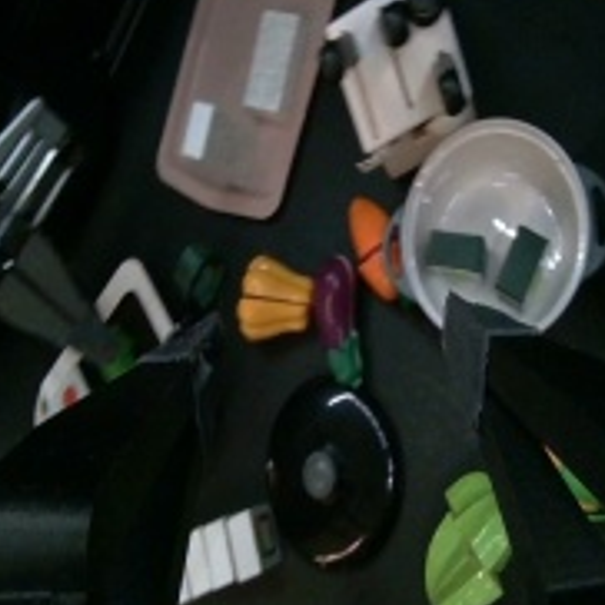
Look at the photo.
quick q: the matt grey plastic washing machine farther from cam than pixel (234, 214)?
No matt grey plastic washing machine visible

